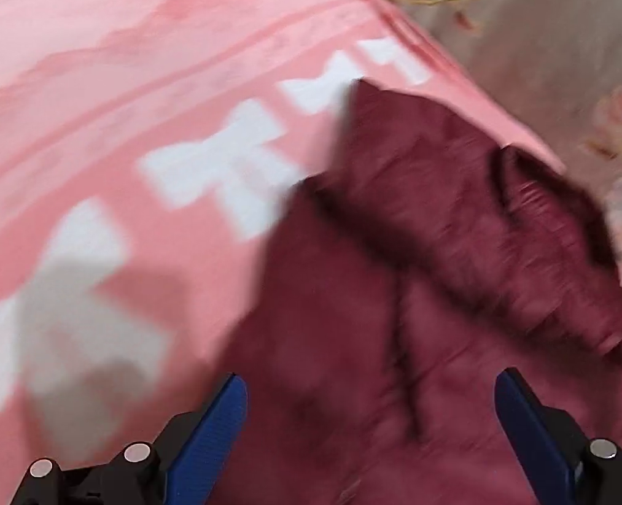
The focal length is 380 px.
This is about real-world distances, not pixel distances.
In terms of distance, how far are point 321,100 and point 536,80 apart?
343 millimetres

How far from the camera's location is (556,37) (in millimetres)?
357

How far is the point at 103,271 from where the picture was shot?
169 mm

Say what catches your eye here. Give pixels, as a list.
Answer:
- pink blanket (62, 75)
- dark red puffer jacket (406, 339)

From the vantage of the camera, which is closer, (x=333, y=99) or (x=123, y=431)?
(x=123, y=431)

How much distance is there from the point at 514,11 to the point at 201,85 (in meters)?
0.415

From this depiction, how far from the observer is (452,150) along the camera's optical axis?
13.90 inches

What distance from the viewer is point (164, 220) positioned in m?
0.198

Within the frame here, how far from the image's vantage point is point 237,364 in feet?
0.574

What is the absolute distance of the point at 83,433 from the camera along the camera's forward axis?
0.423 ft

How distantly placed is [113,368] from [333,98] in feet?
0.856

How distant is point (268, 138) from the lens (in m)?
0.251

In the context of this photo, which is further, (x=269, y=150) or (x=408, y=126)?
(x=408, y=126)

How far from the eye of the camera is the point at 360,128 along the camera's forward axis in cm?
28.8

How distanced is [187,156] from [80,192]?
0.069 meters

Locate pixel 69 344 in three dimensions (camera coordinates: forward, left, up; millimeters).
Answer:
(145, 113, -40)

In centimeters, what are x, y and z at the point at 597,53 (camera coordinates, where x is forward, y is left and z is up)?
(33.1, -35.2, 26.7)

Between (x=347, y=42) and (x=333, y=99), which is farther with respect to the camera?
(x=347, y=42)
